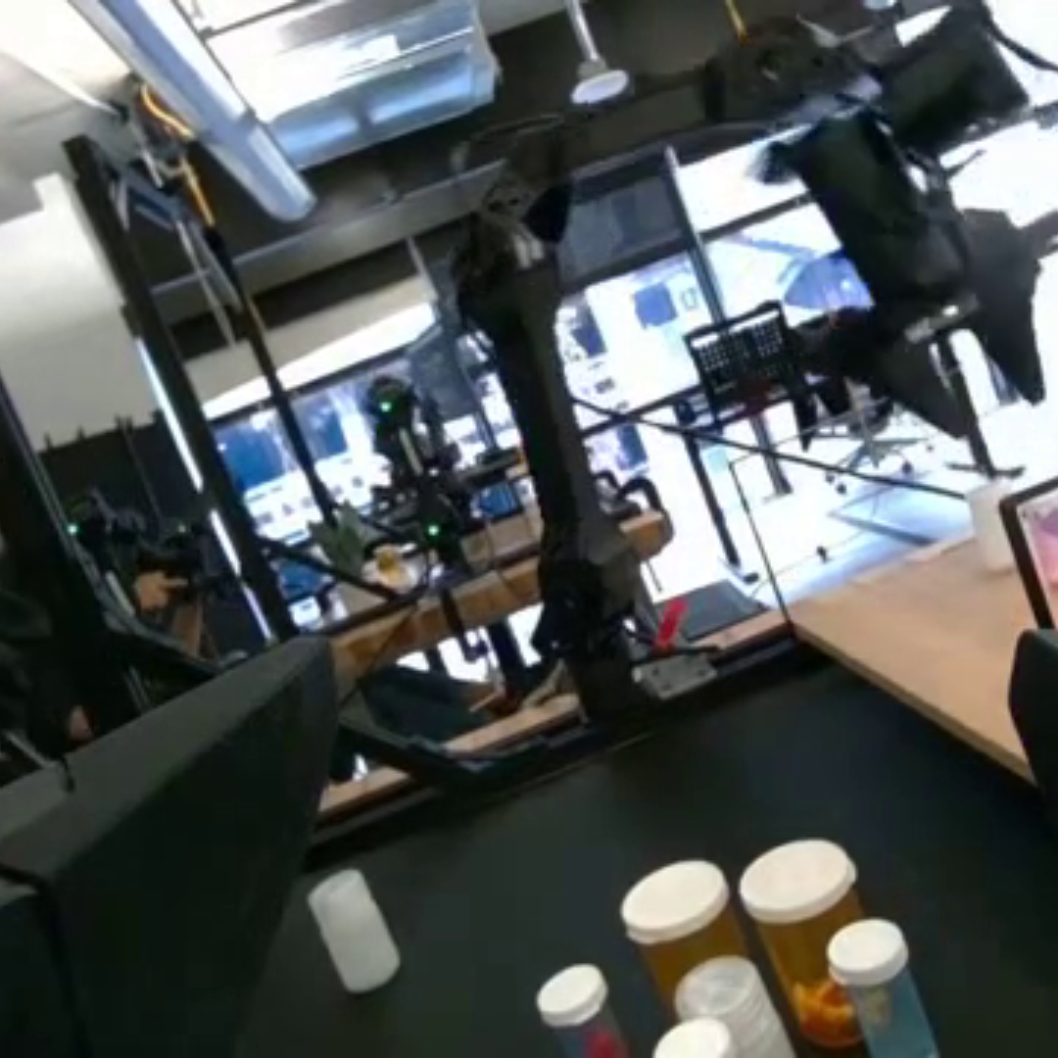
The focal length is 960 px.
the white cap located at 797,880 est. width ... 1.7 inches
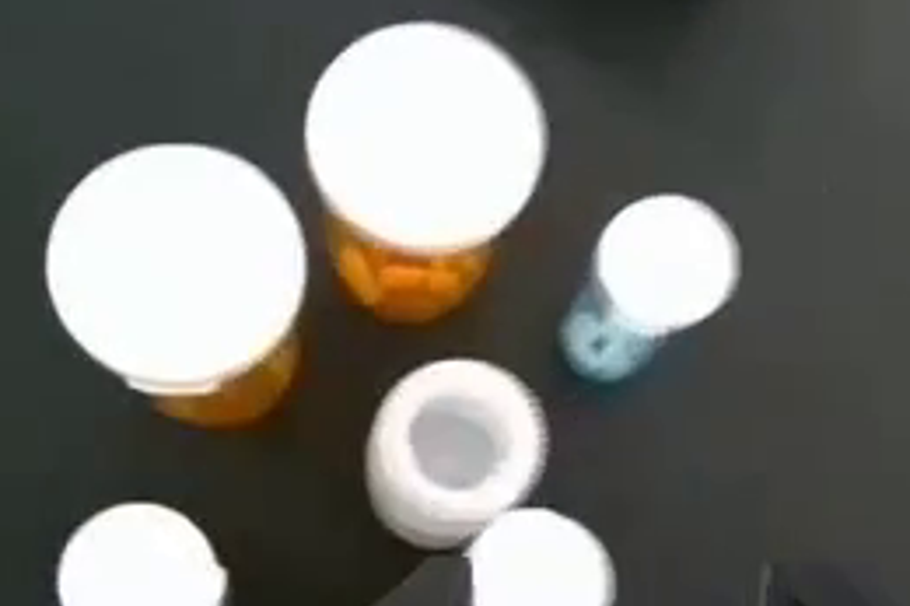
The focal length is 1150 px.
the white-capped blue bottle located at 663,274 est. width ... 0.9 inches
